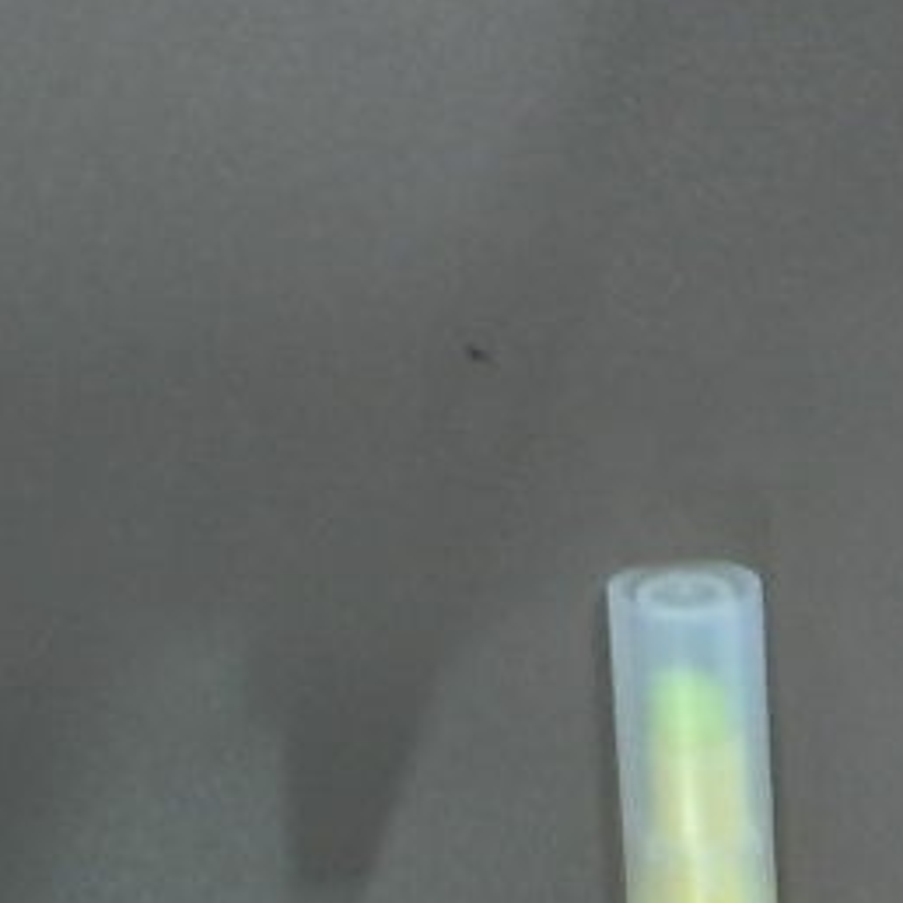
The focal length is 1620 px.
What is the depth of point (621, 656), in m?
0.163
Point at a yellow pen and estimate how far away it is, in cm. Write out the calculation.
Pixel: (684, 621)
Edge pixels: (626, 826), (773, 818)
Span in the image = √((773 - 626)² + (826 - 818)²) = 147 px
Physical span ≈ 1.5 cm
Distance = focal length × physical span / span in the image = 1620 × 1.5 / 147 = 16.5 cm
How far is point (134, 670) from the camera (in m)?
0.166
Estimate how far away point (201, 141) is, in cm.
16.0
